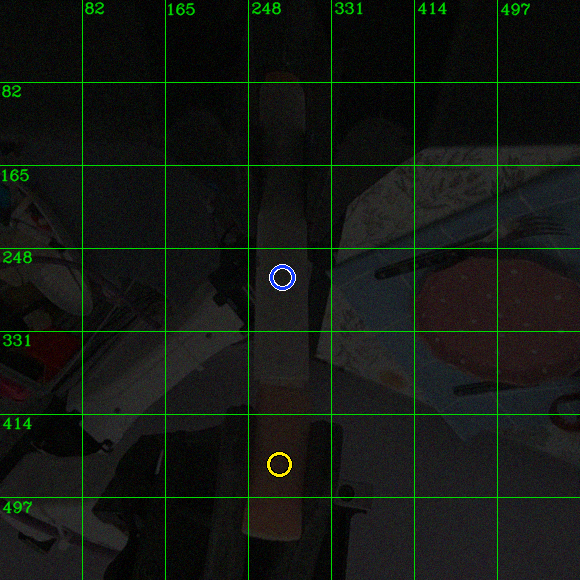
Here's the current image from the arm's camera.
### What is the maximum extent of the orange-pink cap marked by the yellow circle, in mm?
31 mm

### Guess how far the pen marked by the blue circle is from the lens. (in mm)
114 mm

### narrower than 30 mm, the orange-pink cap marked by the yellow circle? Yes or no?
yes

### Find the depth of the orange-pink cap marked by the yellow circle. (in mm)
99 mm

